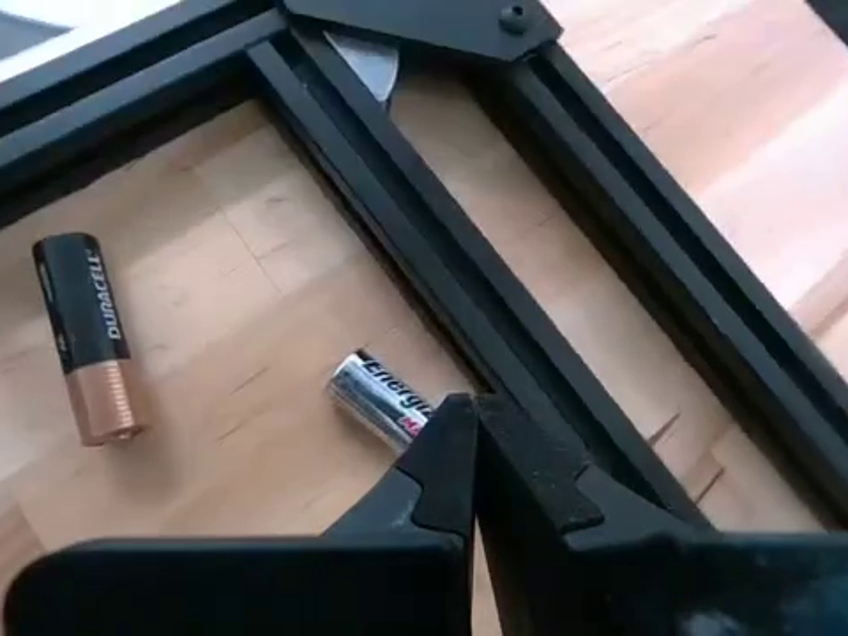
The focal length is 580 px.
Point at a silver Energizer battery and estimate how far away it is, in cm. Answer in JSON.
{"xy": [371, 394], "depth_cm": 14.2}
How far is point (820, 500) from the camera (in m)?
0.157
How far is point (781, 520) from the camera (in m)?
0.156
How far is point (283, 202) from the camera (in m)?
0.162
